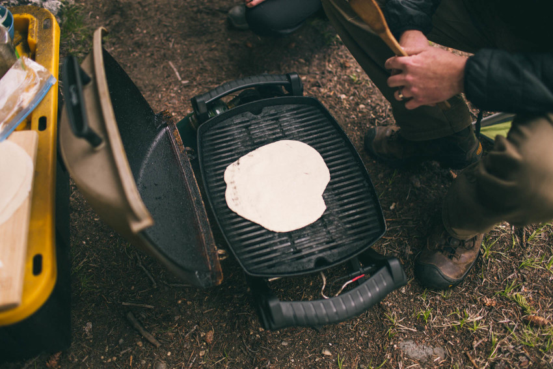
Question: How long is it, the wood stick located at (142, 330)? I need it in millimeters. No need to be exact. Tell me briefly.
Answer: close to 107 mm

Question: For a 500 mm opening, is the flour tortilla located at (278, 185) narrow enough?
Answer: Yes

Question: Say how far the flour tortilla located at (278, 185) is from the wood stick located at (142, 330). I need it in millimeters. No need to be exact. Tell me briefly.
Answer: Straight line: 470 mm.

Question: Could you tell me how long the hiking boot located at (423, 150) is in the real world? I need it in millimeters. No need to be exact. Tell me briefly.
Answer: It measures roughly 323 mm.

Question: how big is the small rock located at (421, 351) lengthwise
I need it in millimeters. No need to be exact. Tell me briefly.
Answer: I make the small rock located at (421, 351) about 115 mm.

